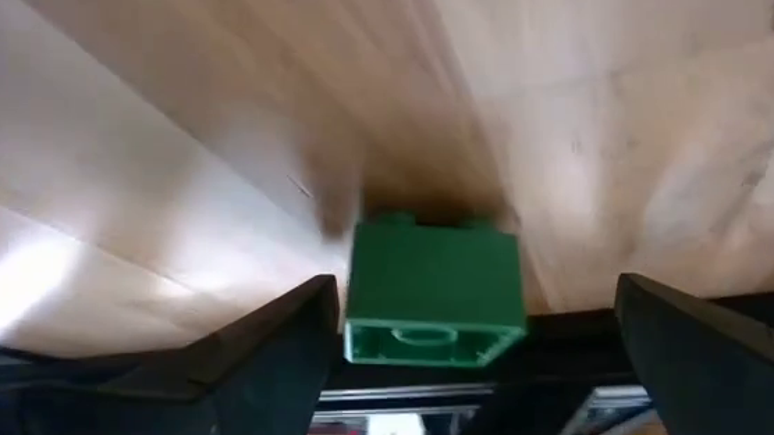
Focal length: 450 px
Gripper needs to go left or right to reach the green block?

left

camera to the green block distance pls

roughly 0.083 m

